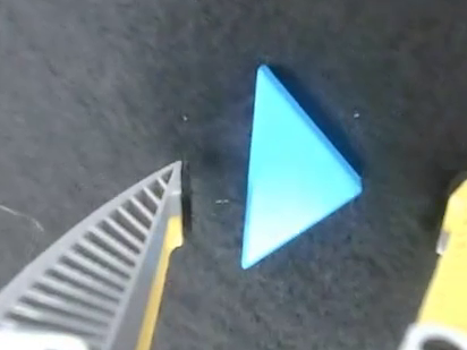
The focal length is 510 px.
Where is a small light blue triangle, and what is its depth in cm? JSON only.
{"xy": [294, 163], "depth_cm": 11.1}
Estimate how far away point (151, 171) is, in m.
0.126
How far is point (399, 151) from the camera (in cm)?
11.0
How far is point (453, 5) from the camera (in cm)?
10.0
